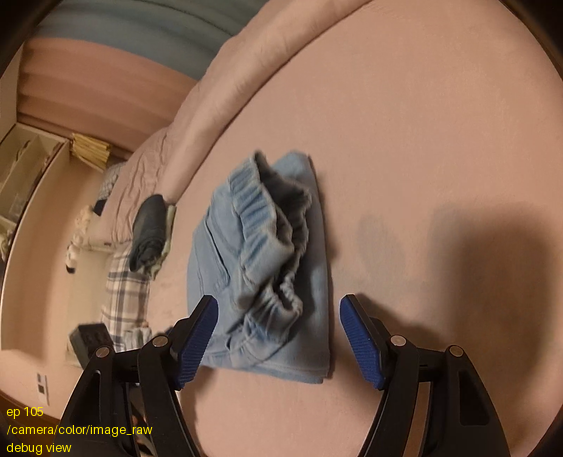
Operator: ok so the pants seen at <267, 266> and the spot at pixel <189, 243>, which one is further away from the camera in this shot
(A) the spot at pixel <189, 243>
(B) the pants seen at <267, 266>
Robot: A
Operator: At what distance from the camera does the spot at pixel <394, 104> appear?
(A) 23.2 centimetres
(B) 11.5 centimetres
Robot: B
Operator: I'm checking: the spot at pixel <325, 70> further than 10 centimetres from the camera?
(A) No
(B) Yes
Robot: B
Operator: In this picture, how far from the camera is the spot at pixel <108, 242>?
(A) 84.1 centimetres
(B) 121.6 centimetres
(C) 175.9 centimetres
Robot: A
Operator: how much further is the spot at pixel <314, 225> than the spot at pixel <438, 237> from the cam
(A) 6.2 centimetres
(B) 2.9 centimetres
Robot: A
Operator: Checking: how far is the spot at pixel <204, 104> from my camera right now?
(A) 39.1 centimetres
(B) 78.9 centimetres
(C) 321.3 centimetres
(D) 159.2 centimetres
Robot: A
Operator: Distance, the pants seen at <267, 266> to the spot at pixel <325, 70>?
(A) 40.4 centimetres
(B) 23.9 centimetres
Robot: B
